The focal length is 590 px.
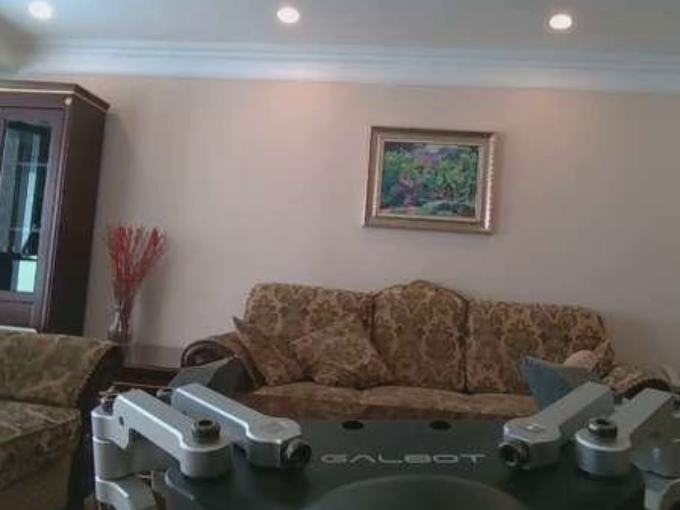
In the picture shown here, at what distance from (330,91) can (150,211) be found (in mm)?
1425

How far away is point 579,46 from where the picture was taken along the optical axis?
3.532 m

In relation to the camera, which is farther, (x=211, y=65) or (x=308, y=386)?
(x=211, y=65)

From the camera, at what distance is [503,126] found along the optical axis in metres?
3.696

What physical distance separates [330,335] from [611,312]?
5.601 feet

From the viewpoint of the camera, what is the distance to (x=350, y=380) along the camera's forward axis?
3.098 metres

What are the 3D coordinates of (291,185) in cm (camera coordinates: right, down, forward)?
(-31.2, -45.2, 383.3)

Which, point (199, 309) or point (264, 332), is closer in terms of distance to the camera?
point (264, 332)

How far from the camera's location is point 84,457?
2187 millimetres

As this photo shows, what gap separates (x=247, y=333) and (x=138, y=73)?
2107 millimetres

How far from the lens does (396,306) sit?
135.32 inches

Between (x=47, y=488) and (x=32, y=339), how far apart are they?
22.87 inches

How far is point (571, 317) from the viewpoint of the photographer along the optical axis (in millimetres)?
3288

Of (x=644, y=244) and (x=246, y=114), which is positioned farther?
(x=246, y=114)

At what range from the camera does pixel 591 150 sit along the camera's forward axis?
3620mm

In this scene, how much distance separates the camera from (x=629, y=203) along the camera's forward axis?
140.64 inches

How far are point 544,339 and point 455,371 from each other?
0.522m

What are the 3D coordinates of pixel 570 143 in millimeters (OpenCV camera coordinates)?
(1438, -701, 3640)

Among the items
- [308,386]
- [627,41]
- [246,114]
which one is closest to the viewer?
[308,386]

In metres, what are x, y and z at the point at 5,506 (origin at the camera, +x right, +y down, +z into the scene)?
(-1.077, 0.810, 1.945)

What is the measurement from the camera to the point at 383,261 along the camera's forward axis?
3.735m

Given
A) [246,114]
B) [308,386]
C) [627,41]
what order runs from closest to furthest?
[308,386] → [627,41] → [246,114]

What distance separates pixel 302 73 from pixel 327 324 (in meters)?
1.673
